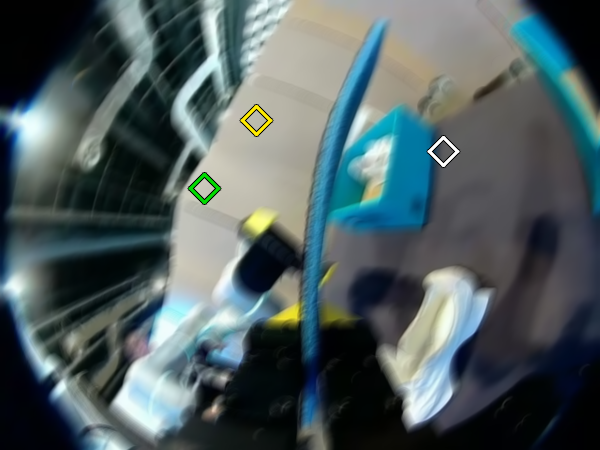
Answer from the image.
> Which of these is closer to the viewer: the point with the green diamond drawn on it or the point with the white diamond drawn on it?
point with the white diamond drawn on it
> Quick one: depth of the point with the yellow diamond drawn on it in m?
1.65
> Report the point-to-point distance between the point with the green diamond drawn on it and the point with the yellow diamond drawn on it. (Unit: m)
0.82
